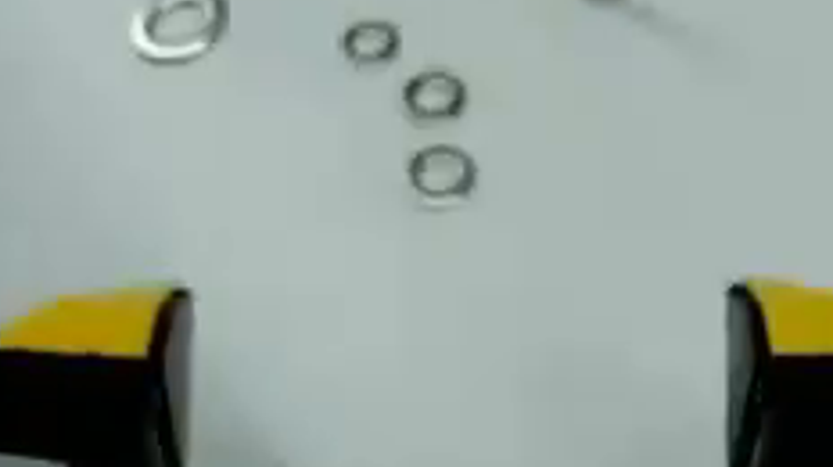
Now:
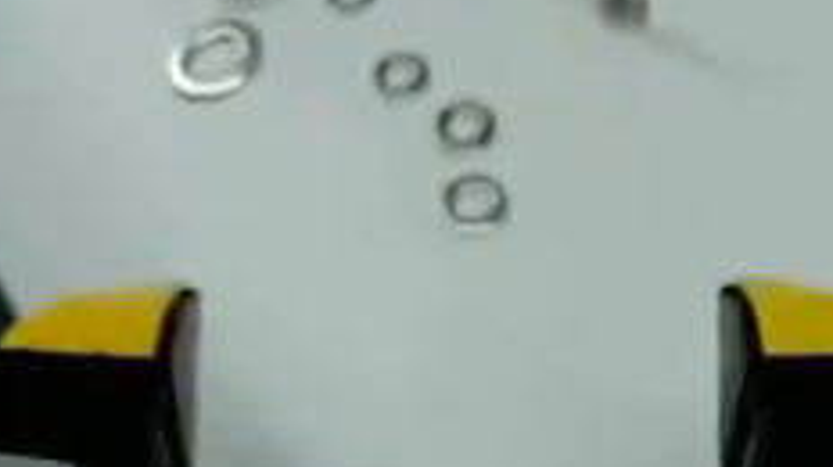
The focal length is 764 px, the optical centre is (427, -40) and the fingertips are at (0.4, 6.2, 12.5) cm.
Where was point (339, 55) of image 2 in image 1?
[307, 22]
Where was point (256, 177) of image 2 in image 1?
[220, 145]
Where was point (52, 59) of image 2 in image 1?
[17, 22]
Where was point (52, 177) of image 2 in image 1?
[13, 142]
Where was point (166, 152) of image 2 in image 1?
[130, 116]
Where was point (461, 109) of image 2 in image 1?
[430, 79]
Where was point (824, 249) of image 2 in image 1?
[815, 241]
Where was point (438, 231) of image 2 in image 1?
[404, 203]
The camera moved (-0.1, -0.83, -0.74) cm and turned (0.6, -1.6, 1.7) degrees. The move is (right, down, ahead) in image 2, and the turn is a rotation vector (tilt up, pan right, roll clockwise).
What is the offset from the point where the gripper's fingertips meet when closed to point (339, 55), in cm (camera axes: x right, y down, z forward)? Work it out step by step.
Match in image 1: (307, 22)
Lens distortion: small
Corrected for the turn = (307, 22) rotated by (-0.6, 1.6, -1.7) degrees = (331, 33)
Shift in y = 33 - 55 = -22 px
Pixels from centre = 33 - (-40) = 73 px
Depth = (focal length * move down - pixels from centre * move ahead) / shift = (764 * (-0.83) - 73 * (-0.74)) / (-22) = (-634.12 - (-54.02)) / (-22) = -580.1 / (-22) = 26.4 cm
Right of the camera = (x - centre x) * depth / focal length = (339 - 427) * 26.4 / 764 = -3.0 cm
Down from the camera = (y - centre y) * depth / focal length = (55 - (-40)) * 26.4 / 764 = 3.3 cm
Offset = (right, down, depth) - fingertips = (-3.0, 3.3, 26.4) - (0.4, 6.2, 12.5) = (-3.4, -2.9, 13.9) cm
Would closing now pinch that exact spot? no
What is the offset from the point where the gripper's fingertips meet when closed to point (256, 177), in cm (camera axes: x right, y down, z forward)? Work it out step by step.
Match in image 1: (220, 145)
Lens distortion: too large to triangulate
Estimated depth ≈ 22.6 cm
Right of the camera ≈ -5.3 cm
Down from the camera ≈ 6.7 cm
Offset = (right, down, depth) - fingertips = (-5.3, 6.7, 22.6) - (0.4, 6.2, 12.5) = (-5.7, 0.5, 10.1) cm
Would closing now pinch that exact spot? no
